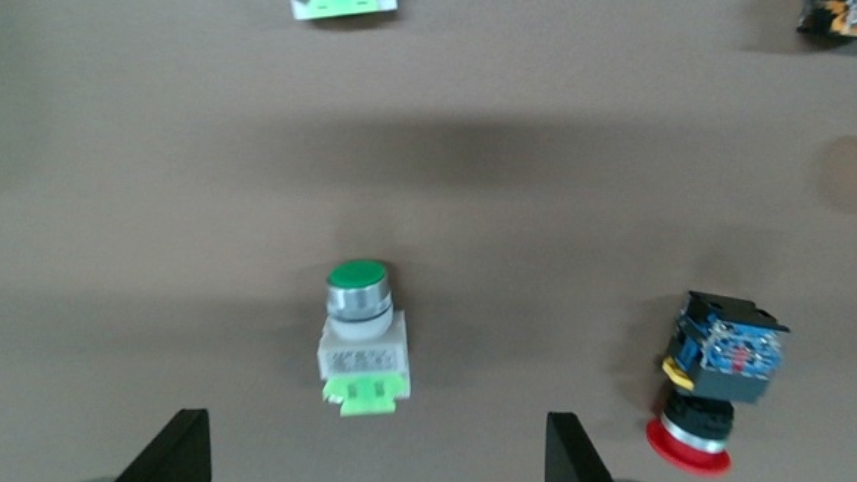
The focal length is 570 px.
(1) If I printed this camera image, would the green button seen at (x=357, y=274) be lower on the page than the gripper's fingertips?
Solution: No.
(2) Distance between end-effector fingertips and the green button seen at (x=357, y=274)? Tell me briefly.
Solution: roughly 8.8 cm
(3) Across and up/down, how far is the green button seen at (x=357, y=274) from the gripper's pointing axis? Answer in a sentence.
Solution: You'd move 1.5 cm left and 2.7 cm up.
